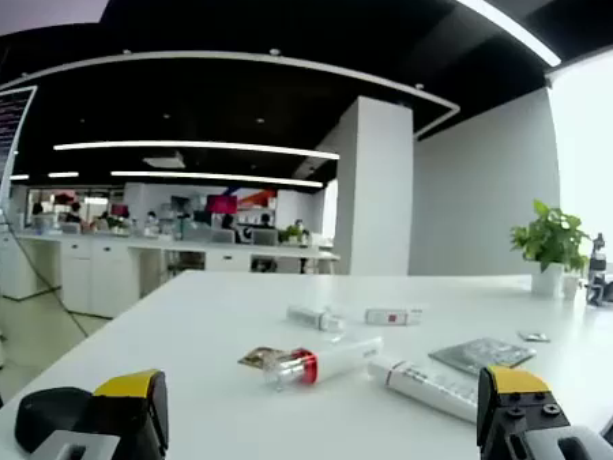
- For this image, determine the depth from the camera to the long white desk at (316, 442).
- 19.6 cm
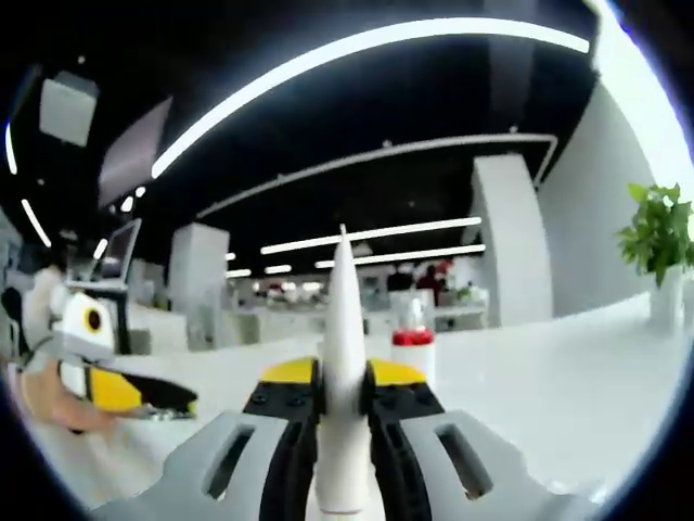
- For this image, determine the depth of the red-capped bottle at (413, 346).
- 17.8 cm
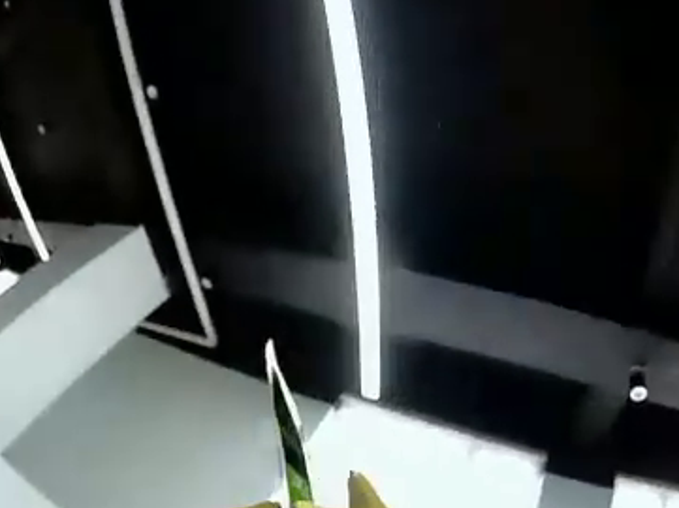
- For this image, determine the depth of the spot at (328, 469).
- 238.8 cm
